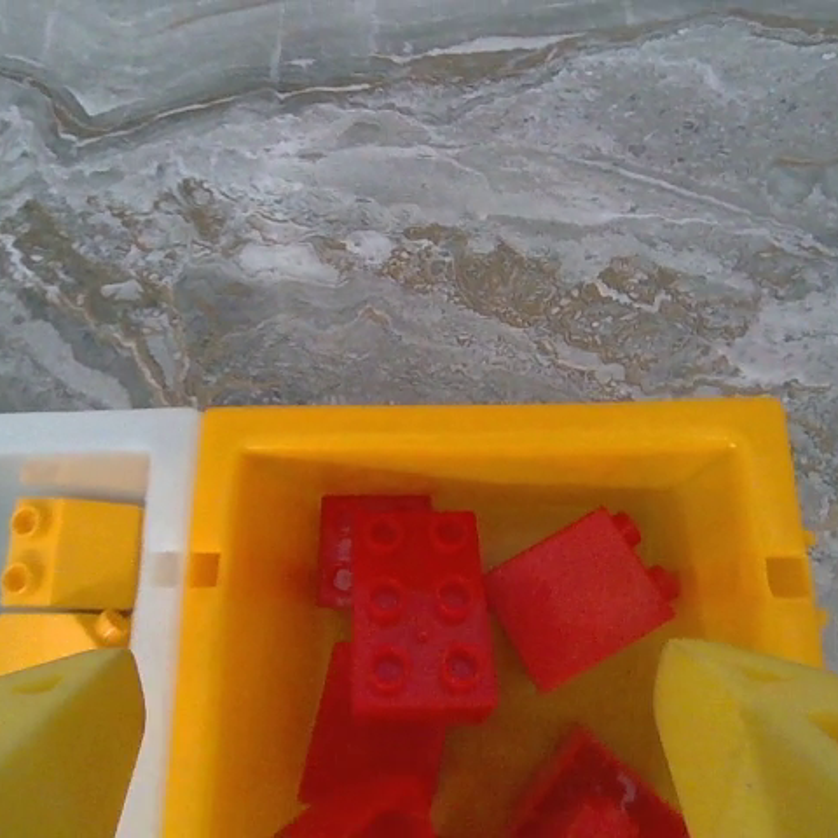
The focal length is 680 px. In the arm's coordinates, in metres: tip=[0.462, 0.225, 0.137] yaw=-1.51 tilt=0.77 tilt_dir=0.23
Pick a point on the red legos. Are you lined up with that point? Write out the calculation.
Red legos: at (421, 611)
Spot straight below the gripper: (443, 665)
Gap right in the image: about -0.005 m
Gap up in the image: about 0.011 m
Image right, in the arm's axes = (cos(yaw), sin(yaw)) = (cos(-1.51), sin(-1.51)) = (0.061, -0.998)
Image up, in the arm's axes = (-sin(yaw), cos(yaw)) = (0.998, 0.061)
Move = gap right * image right + gap up * image up = -0.005 * (0.061, -0.998) + 0.011 * (0.998, 0.061) = (0.011, 0.006) m
Target = tip + move = (0.462, 0.225) + (0.011, 0.006) = (0.473, 0.231) m
Length of the move = sqrt(0.011^2 + 0.006^2) = 0.013 m
Lined up (within 0.02 m)? 0.013 < 0.02, so yes
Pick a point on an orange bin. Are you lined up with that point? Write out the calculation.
Orange bin: at (494, 430)
Spot straight below the gripper: (443, 665)
Gap right in the image: about 0.015 m
Gap up in the image: about 0.045 m
Image right, in the arm's axes = (cos(yaw), sin(yaw)) = (cos(-1.51), sin(-1.51)) = (0.061, -0.998)
Image up, in the arm's axes = (-sin(yaw), cos(yaw)) = (0.998, 0.061)
Move = gap right * image right + gap up * image up = 0.015 * (0.061, -0.998) + 0.045 * (0.998, 0.061) = (0.046, -0.012) m
Target = tip + move = (0.462, 0.225) + (0.046, -0.012) = (0.508, 0.213) m
Length of the move = sqrt(0.046^2 + (-0.012)^2) = 0.048 m
Lined up (within 0.02 m)? 0.048 >= 0.02, so no
